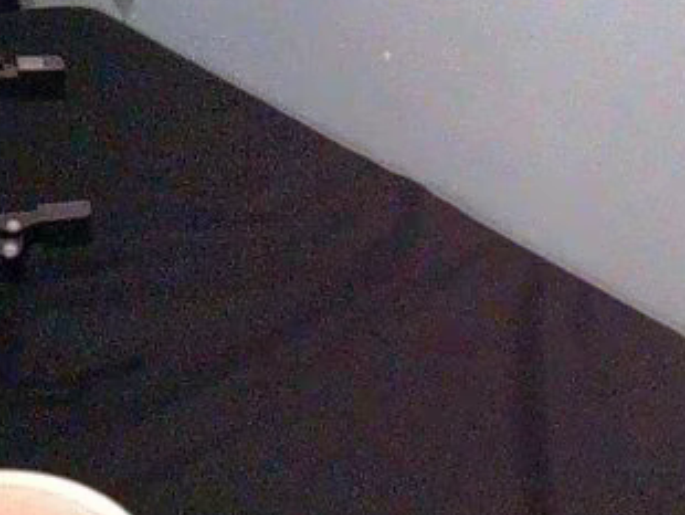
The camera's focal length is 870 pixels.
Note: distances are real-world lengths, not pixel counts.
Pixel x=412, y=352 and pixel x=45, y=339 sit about 18.3 cm from each other.
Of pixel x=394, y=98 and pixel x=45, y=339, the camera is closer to pixel x=45, y=339.
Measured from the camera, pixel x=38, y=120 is 65.6 cm away.
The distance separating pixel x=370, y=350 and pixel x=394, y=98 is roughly 19.6 cm.
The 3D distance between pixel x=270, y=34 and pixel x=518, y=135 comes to 23.4 cm.
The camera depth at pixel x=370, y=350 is 43.5 cm.
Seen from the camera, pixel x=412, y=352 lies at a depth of 43.3 cm.
